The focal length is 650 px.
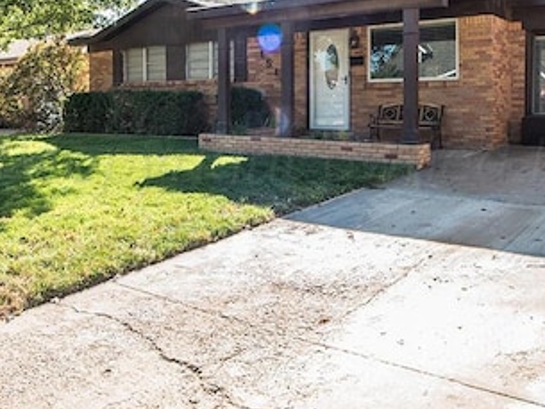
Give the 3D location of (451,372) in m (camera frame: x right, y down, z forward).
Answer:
(0.87, 0.81, 3.22)

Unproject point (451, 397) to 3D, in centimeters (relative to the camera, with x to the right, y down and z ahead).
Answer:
(80, 86, 297)

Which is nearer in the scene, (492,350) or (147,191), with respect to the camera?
(492,350)

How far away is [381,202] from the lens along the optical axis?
282 inches

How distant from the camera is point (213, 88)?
49.4 ft

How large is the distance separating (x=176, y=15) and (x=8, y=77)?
20.2 feet

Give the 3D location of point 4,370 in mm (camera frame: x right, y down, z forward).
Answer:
(-1385, 854, 3422)

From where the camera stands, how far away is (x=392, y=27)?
11912 millimetres

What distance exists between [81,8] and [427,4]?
339 inches

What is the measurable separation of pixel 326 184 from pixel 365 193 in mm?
586

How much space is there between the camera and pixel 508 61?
11233mm

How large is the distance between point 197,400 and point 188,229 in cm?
300

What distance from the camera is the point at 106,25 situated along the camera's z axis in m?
17.0

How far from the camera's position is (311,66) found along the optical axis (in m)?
13.1

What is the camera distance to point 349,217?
21.6 feet

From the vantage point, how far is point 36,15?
14.4 meters

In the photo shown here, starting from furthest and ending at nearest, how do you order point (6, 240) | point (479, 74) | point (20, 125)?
point (20, 125)
point (479, 74)
point (6, 240)

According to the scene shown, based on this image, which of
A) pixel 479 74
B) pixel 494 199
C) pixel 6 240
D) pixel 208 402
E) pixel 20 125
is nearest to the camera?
pixel 208 402

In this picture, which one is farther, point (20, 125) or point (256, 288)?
point (20, 125)

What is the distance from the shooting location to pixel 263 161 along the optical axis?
391 inches

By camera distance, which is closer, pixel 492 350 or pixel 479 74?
pixel 492 350

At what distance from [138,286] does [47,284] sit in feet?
2.06

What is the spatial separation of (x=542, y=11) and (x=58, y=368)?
10256 mm
